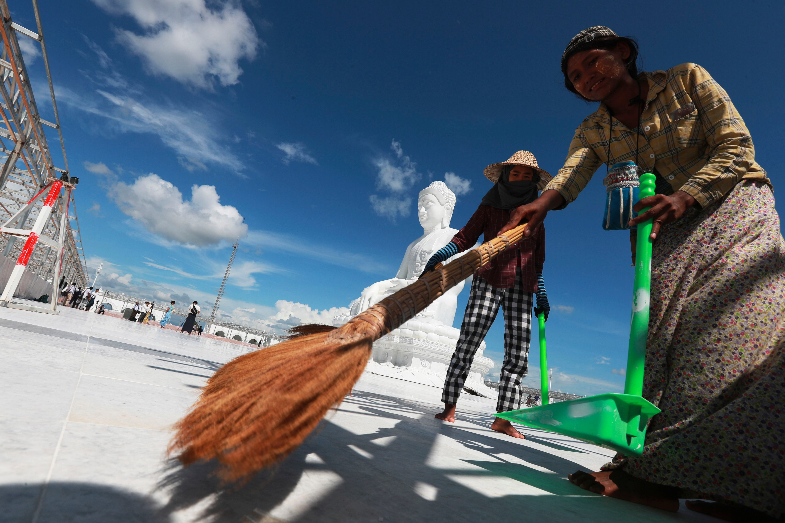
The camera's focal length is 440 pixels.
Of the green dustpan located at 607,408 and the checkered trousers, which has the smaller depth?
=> The green dustpan.
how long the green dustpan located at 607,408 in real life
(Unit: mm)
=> 669 millimeters.
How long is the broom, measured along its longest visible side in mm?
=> 853 millimeters.
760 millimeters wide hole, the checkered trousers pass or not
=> Yes.
